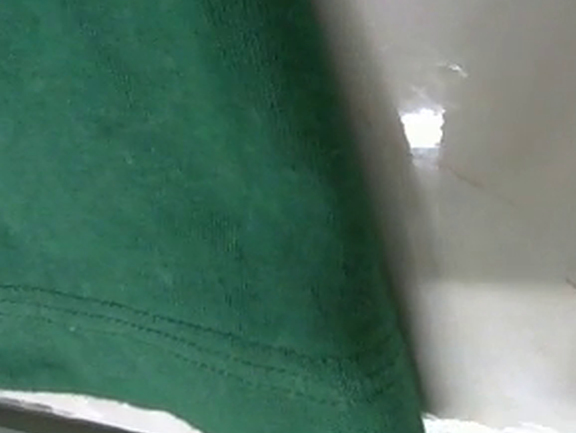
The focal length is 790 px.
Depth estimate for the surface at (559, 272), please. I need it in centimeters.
The surface at (559, 272) sits about 9.3 cm away.
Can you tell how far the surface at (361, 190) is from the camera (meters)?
Close to 0.104 m.
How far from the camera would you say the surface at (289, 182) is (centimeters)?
10.4 cm.
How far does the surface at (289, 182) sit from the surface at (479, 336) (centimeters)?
Straight line: 3.4 cm.
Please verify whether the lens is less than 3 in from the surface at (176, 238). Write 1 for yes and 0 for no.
0
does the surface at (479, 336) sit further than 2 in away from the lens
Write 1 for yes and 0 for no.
1
